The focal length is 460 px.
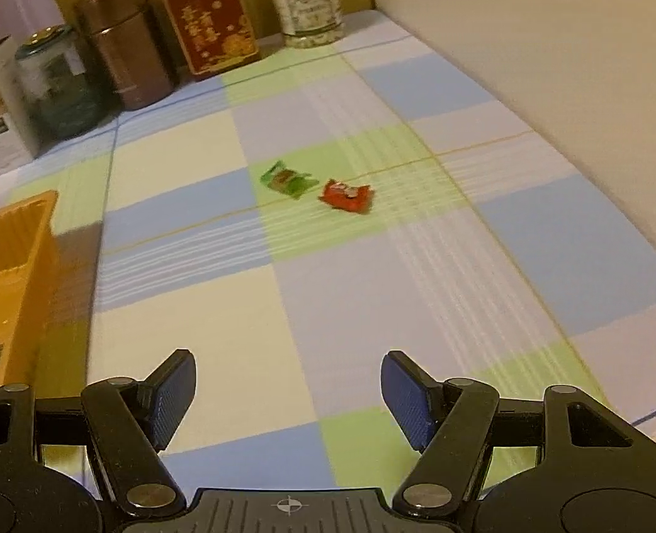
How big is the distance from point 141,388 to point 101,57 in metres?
0.66

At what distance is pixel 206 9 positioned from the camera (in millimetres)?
578

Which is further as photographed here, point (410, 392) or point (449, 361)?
point (449, 361)

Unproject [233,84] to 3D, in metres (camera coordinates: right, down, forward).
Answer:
(-0.132, -0.260, 0.627)

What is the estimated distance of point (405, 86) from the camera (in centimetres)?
53.7

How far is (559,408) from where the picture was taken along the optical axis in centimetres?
8.0

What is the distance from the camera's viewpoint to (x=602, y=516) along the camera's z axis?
0.162 ft

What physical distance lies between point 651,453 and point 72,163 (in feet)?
2.24

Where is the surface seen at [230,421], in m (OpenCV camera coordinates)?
(-0.063, 0.104, 0.296)

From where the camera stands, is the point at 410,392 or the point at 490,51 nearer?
the point at 410,392

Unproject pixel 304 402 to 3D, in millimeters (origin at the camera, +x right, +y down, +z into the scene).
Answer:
(-14, 88, 297)

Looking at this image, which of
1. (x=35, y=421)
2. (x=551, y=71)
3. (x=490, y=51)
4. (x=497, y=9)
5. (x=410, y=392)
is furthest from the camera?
(x=490, y=51)

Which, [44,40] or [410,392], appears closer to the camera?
[410,392]

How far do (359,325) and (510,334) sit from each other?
0.349 feet

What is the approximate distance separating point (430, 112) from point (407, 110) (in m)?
0.03

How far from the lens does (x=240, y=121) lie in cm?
55.0

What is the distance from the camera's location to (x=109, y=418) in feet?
0.25

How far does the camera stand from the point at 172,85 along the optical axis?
64.9cm

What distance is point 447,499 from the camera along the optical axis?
0.190 feet

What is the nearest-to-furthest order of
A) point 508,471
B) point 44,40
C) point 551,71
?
1. point 508,471
2. point 551,71
3. point 44,40

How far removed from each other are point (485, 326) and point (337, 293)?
0.11m

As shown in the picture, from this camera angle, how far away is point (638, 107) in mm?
288

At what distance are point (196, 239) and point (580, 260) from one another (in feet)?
1.09
